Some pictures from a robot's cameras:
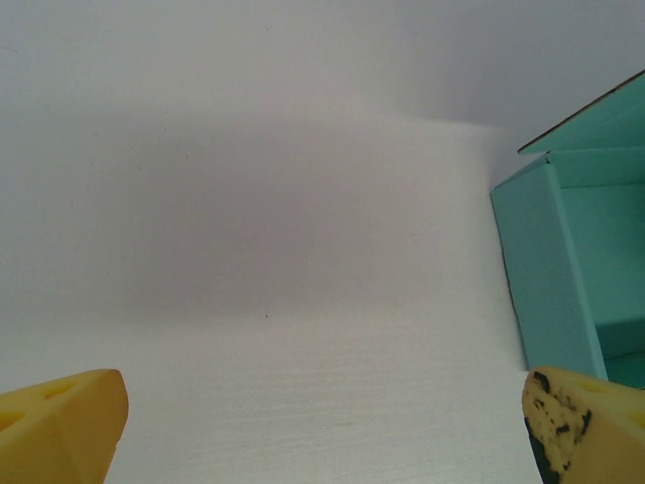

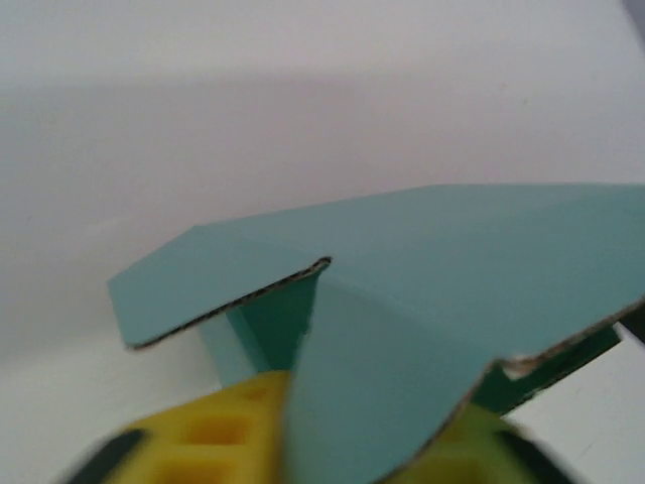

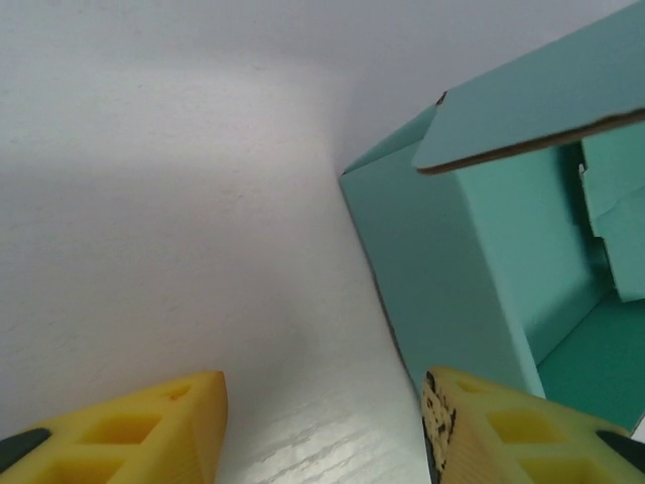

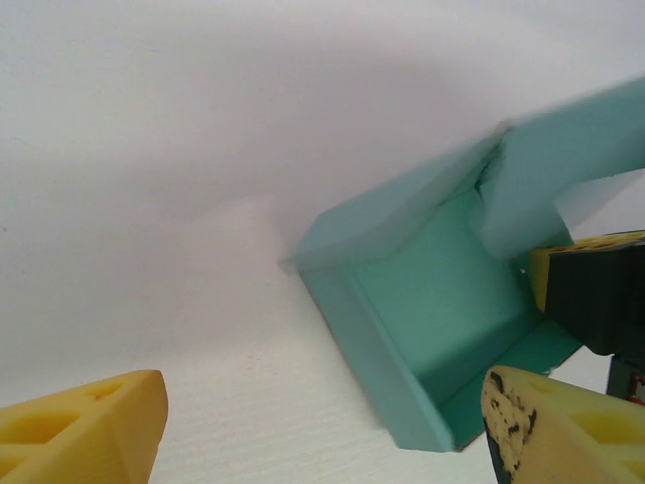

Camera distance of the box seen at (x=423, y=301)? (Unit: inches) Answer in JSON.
{"answer_in": 9.1}
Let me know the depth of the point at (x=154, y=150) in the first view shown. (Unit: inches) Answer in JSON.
{"answer_in": 7.0}
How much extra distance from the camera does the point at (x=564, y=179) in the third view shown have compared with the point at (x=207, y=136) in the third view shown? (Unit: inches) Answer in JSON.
{"answer_in": 3.5}
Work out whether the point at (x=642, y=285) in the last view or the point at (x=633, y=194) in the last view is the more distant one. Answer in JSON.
{"answer": "point at (x=633, y=194) in the last view"}
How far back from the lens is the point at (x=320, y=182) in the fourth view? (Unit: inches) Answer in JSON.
{"answer_in": 9.1}
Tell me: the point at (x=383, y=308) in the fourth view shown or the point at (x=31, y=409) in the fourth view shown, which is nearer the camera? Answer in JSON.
{"answer": "point at (x=31, y=409) in the fourth view shown"}
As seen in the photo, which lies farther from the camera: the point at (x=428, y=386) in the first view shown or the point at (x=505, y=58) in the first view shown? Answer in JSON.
{"answer": "point at (x=505, y=58) in the first view shown"}
